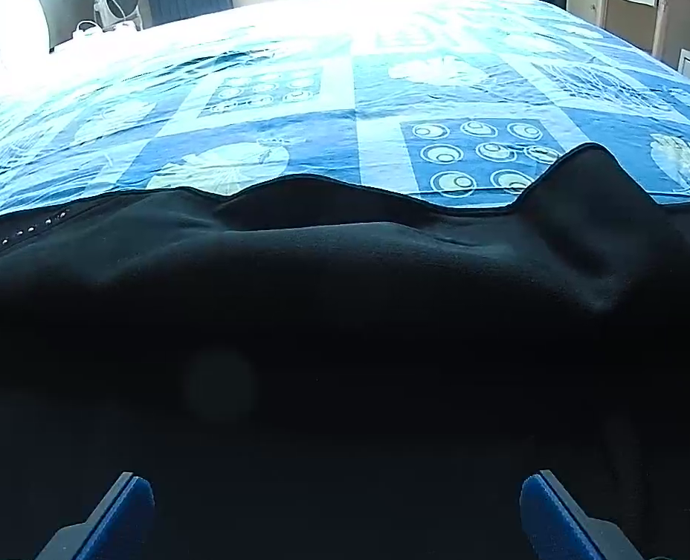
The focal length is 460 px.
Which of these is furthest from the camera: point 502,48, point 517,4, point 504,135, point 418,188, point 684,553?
point 517,4

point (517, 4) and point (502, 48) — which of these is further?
point (517, 4)

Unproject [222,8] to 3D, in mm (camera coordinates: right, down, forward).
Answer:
(-760, -1784, 2488)

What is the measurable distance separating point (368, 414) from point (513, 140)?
300 millimetres

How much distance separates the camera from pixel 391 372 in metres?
0.193

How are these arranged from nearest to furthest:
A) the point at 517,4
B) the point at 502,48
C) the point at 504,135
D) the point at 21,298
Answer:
the point at 21,298
the point at 504,135
the point at 502,48
the point at 517,4

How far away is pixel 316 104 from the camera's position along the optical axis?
46.9 centimetres

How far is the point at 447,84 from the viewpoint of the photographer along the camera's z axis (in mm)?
497

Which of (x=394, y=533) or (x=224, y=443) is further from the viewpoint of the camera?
(x=224, y=443)

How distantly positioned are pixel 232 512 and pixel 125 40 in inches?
60.62

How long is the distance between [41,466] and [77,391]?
0.143 feet

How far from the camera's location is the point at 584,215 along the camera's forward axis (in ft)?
0.729

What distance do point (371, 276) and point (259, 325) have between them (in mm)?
57

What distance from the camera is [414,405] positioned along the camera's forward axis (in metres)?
0.181

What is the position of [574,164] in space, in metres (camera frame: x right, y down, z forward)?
(0.134, -0.072, 0.240)

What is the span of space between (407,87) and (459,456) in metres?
0.445

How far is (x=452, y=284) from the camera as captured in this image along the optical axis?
19.6 cm

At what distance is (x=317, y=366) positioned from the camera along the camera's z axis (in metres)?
0.199

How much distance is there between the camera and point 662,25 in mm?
1478

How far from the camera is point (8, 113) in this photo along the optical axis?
2.718ft

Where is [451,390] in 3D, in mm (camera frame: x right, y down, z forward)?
(45, 46, 184)

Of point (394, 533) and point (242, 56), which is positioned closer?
point (394, 533)

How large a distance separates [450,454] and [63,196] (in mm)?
417
